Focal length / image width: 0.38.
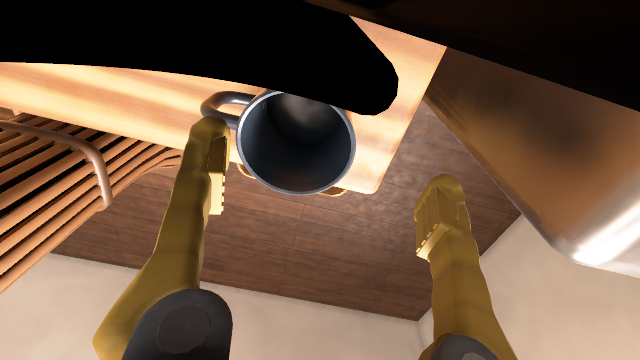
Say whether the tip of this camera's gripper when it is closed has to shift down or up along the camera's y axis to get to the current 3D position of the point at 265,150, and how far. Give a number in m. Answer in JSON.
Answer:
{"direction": "up", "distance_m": 0.020}

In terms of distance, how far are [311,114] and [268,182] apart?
0.287ft

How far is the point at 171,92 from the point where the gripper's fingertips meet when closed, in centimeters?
20.6

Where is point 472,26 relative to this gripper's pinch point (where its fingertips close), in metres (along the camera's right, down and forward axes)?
(0.036, -0.035, -0.066)

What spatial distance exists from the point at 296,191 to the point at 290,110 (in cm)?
8.8

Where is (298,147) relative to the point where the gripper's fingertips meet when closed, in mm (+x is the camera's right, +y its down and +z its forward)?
(-27, -27, 130)

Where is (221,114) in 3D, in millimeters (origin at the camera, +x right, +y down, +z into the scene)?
(-71, -47, 187)

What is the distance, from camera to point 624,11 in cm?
4.0

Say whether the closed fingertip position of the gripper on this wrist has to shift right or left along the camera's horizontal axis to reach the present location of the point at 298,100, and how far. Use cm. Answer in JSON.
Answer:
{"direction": "left", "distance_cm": 2.6}

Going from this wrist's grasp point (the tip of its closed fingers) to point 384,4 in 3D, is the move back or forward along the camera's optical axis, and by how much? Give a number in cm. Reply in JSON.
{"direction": "forward", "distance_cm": 6.0}

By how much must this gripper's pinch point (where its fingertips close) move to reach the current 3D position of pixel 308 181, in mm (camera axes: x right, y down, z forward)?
(-15, 7, 83)

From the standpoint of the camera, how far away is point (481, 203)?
138.2 centimetres

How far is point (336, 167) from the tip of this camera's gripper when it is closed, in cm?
7.6

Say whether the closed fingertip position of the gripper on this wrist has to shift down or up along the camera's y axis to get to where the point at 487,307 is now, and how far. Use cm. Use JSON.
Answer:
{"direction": "down", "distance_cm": 4.4}

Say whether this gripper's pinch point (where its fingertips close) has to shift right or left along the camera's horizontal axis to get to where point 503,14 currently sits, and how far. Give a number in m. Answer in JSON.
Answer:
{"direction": "right", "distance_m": 0.041}

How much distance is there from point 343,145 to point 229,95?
106mm

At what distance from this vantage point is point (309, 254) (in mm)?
1682

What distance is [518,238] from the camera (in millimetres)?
1395

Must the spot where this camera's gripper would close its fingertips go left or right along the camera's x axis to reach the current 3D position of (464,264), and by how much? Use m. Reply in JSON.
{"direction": "right", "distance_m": 0.045}

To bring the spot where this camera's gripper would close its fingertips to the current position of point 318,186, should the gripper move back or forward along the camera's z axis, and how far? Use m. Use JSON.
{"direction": "forward", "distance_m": 0.073}
